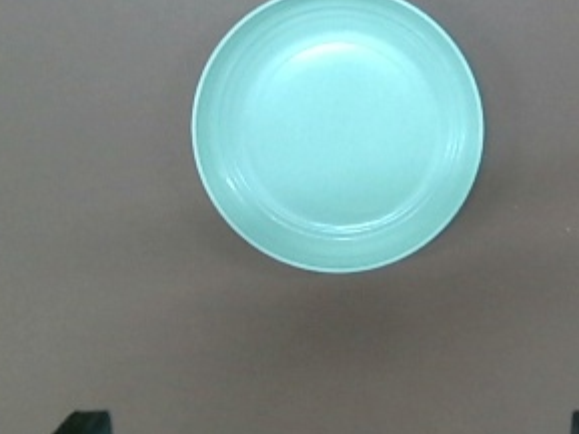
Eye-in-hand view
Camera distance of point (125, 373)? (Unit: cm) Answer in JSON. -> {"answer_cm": 61}
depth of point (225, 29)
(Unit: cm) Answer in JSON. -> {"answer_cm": 54}
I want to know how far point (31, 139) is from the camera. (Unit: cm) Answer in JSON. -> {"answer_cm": 57}
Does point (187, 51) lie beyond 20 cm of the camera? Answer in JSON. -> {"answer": true}
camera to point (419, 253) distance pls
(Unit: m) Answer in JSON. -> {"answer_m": 0.57}
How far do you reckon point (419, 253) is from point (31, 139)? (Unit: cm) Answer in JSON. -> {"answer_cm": 29}
